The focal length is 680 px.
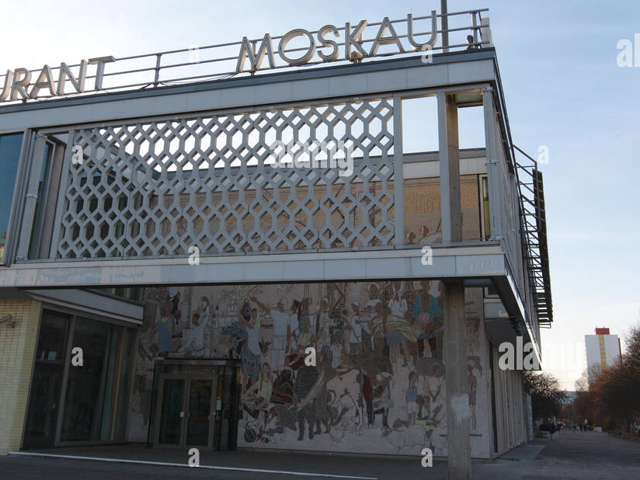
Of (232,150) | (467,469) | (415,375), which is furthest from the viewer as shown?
(415,375)

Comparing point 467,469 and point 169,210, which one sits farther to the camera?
point 169,210

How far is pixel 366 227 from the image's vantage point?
593 inches

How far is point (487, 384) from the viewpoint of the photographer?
70.2 ft

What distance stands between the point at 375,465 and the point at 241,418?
5803mm

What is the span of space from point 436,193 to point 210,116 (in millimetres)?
8230

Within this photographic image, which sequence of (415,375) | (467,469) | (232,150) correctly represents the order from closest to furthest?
(467,469) → (232,150) → (415,375)

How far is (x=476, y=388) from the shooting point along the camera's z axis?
20822mm

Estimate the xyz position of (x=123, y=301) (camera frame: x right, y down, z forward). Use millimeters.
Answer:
(-6553, 2038, 22700)

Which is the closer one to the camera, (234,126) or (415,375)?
(234,126)

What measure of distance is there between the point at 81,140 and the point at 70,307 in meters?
5.08

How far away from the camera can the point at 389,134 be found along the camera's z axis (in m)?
15.4

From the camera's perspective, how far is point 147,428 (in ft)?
77.0

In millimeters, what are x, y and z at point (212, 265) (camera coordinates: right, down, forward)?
(-2489, 574, 15746)

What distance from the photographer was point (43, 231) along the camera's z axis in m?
18.1

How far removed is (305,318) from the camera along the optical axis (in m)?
22.5

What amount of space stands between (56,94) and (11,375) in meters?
7.63

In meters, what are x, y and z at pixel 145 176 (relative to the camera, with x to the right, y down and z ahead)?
(-4.45, -1.62, 17.19)

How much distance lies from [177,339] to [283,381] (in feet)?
13.9

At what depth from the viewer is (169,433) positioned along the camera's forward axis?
22603 millimetres

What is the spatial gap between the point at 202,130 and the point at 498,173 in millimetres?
7350

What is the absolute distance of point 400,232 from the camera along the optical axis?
14.9 meters

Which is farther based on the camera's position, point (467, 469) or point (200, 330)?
point (200, 330)
